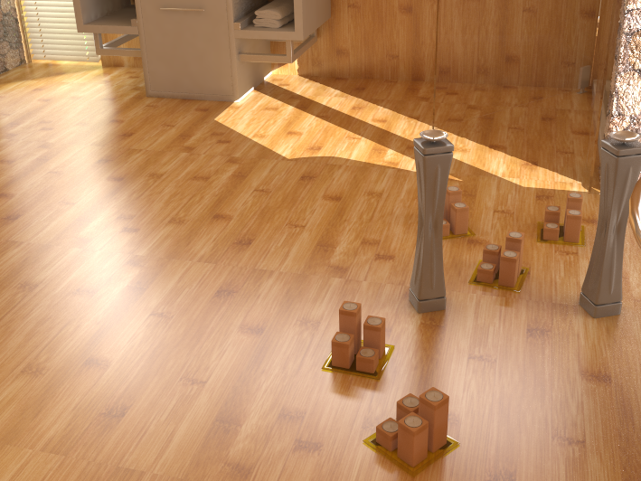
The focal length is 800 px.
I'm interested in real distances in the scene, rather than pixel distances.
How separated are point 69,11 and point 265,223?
7.94 feet

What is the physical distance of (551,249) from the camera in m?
2.40

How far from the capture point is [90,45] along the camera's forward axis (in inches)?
173

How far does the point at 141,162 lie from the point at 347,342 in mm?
1554

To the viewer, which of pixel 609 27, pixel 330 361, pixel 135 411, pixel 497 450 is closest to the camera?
pixel 497 450

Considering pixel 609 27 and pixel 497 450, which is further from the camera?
pixel 609 27

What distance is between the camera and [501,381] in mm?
1846

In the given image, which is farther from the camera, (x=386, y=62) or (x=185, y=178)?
(x=386, y=62)

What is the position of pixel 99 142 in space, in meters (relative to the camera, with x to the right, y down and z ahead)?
(-0.92, -0.41, 3.32)

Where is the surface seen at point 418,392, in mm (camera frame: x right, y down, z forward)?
(219, 341, 1813)

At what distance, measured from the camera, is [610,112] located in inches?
103

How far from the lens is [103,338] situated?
80.0 inches

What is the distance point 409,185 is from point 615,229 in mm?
971

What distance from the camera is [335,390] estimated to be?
1.83 meters

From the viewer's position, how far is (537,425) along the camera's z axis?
1.71 meters

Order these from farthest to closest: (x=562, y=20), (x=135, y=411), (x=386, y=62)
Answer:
1. (x=386, y=62)
2. (x=562, y=20)
3. (x=135, y=411)

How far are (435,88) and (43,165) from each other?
1.58 meters

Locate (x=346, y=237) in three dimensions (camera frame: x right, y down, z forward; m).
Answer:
(0.08, -0.01, 2.50)

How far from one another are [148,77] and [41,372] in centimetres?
222

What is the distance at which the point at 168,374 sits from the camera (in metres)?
1.89

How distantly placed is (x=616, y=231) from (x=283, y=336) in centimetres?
86

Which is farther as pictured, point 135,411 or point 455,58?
point 455,58

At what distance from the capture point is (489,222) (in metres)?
2.57
